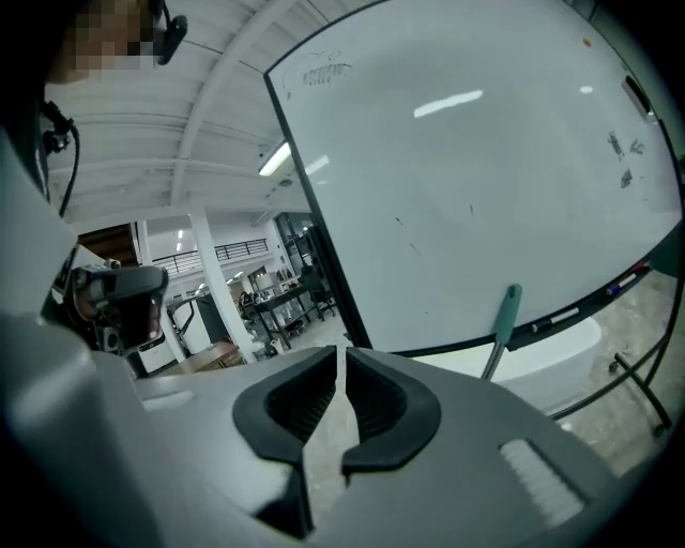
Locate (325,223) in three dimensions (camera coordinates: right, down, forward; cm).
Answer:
(-3.5, -8.5, 31.2)

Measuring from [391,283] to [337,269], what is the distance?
10.8cm

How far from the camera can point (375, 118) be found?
226 mm

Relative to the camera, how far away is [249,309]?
3.649 metres

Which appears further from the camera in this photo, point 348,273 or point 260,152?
point 260,152

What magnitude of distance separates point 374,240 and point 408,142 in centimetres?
17.6

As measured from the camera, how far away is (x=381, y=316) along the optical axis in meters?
0.303

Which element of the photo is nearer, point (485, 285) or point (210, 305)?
point (485, 285)

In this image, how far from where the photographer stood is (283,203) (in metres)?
3.441

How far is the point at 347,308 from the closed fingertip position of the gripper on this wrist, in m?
0.228

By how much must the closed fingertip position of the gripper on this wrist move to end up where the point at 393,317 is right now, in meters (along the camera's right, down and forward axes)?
(0.102, 0.045, 0.186)

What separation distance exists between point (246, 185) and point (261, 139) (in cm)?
106.4

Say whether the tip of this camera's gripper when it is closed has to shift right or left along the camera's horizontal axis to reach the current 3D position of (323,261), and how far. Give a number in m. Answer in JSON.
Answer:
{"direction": "left", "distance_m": 0.033}

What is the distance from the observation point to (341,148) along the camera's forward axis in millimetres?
265

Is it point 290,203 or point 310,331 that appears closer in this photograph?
point 310,331

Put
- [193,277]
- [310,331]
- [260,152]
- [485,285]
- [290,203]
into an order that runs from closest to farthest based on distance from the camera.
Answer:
1. [485,285]
2. [260,152]
3. [310,331]
4. [290,203]
5. [193,277]

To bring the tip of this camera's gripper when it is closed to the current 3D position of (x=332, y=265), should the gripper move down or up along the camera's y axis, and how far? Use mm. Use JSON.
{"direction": "up", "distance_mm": 53}

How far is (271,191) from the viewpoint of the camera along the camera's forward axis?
2.985 meters

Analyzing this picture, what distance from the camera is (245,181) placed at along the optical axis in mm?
2315

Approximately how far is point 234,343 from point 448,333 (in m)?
2.701

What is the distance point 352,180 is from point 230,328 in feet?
8.349

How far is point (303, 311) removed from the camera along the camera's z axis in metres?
2.893

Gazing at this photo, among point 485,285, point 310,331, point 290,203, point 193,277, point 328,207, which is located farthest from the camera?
point 193,277

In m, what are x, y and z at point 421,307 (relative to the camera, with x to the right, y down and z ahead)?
(0.138, 0.074, 0.266)

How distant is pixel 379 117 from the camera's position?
223 mm

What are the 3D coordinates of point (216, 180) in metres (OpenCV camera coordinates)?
(-1.929, -1.305, 1.916)

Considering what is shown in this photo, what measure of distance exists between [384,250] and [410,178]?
128mm
